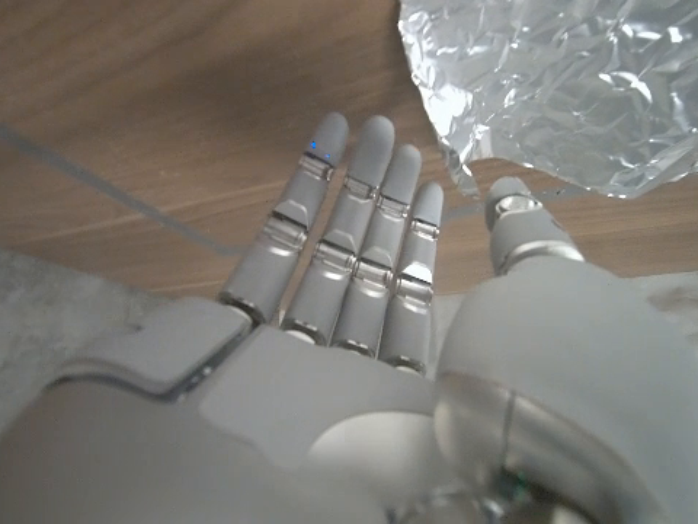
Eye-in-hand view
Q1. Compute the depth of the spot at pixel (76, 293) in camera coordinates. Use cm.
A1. Somewhere near 43 centimeters.

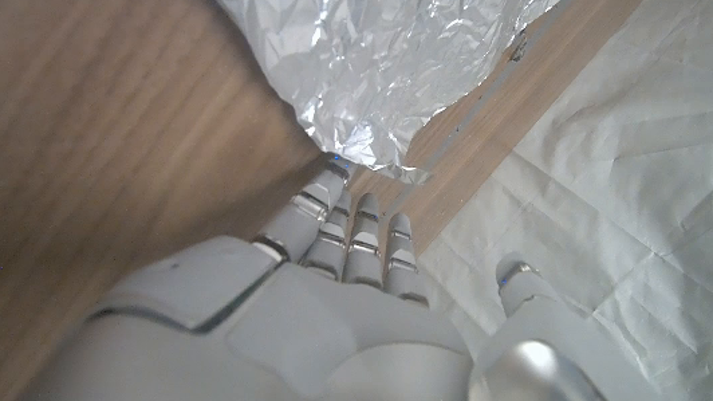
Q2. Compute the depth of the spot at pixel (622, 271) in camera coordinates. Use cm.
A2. Somewhere near 39 centimeters.

